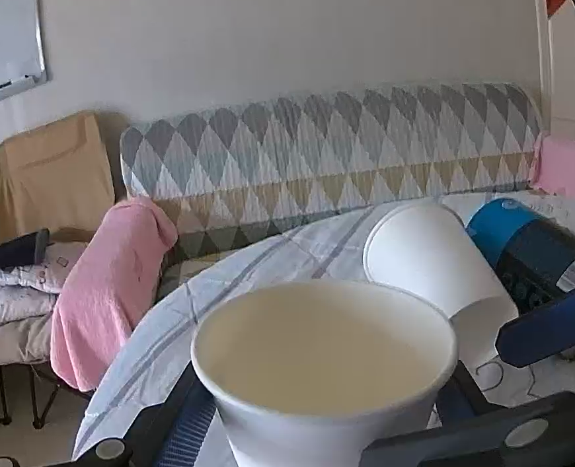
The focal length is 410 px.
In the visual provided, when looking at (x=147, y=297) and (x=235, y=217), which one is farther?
(x=235, y=217)

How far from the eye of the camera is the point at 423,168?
4.348ft

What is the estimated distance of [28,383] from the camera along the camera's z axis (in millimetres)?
1260

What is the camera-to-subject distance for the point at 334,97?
4.397ft

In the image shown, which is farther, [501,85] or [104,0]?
[501,85]

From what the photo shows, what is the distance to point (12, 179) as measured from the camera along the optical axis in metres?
1.213

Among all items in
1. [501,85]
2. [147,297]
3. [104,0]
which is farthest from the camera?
[501,85]

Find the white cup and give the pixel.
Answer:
[326, 395]

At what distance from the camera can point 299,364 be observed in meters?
0.117

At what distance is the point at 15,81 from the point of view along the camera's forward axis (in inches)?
46.01

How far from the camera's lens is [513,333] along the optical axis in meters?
0.130

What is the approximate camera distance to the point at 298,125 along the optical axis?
1.272 metres

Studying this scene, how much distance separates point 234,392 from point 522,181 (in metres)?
1.599

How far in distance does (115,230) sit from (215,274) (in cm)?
71.8

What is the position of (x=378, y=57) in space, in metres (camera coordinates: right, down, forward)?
(0.325, -0.663, 1.392)

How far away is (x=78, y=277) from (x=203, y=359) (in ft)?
2.405

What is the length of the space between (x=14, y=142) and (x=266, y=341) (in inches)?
59.64

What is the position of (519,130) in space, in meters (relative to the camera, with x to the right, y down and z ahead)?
(0.890, -0.418, 1.363)
